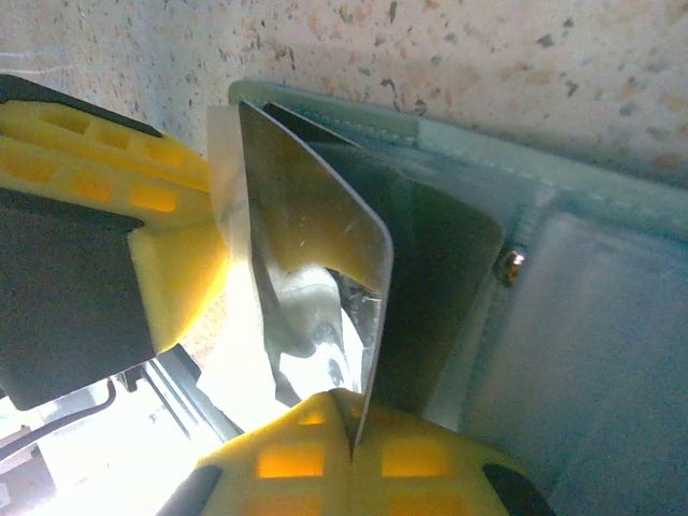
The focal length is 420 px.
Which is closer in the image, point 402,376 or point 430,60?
point 430,60

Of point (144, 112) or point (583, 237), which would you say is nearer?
point (583, 237)

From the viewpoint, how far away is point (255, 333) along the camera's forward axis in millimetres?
128

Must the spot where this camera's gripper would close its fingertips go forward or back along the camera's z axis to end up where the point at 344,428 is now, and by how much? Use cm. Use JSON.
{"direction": "back", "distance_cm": 1.8}

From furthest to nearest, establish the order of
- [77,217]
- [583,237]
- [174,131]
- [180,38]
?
1. [174,131]
2. [180,38]
3. [77,217]
4. [583,237]

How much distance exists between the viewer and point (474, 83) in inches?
2.50

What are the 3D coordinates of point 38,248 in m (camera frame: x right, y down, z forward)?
(-0.056, -0.002, 0.076)

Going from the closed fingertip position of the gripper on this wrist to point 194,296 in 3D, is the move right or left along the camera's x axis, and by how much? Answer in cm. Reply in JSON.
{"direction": "left", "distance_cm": 3.8}

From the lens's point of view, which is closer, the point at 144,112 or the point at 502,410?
the point at 502,410

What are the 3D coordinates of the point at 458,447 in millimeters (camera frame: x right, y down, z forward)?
(18, 30, 67)

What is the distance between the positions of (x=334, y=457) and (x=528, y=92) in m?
0.061

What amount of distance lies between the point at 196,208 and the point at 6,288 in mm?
39

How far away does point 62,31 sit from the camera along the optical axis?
19.5 cm

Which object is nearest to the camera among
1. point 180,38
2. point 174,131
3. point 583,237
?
point 583,237

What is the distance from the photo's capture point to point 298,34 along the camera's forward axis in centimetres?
8.7

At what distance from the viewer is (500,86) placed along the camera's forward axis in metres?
0.061

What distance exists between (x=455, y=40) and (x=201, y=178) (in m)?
0.074

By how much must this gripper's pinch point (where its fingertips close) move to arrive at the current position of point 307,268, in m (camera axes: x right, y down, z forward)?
(-0.010, -0.033, 0.007)

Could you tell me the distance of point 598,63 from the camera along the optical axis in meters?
0.052

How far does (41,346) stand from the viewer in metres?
0.087

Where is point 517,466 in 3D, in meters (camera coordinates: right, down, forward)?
(0.026, 0.031, 0.063)

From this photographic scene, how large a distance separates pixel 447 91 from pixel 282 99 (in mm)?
44

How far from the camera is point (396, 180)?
0.252ft

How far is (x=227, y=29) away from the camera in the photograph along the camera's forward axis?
10.4 centimetres

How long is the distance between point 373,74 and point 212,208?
50 mm

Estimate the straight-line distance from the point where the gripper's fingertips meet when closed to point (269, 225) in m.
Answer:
0.049

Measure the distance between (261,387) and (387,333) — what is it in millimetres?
69
